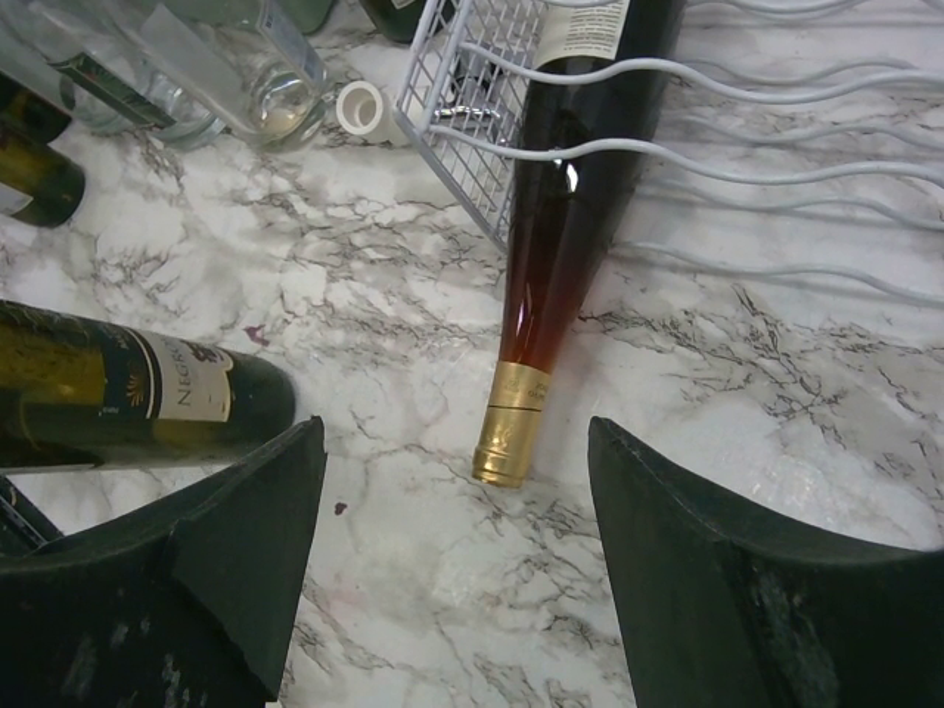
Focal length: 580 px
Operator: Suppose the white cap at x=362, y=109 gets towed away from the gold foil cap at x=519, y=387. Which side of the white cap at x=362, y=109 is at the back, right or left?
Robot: Right.
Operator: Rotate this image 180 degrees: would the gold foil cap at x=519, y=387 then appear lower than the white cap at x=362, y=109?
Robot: No.
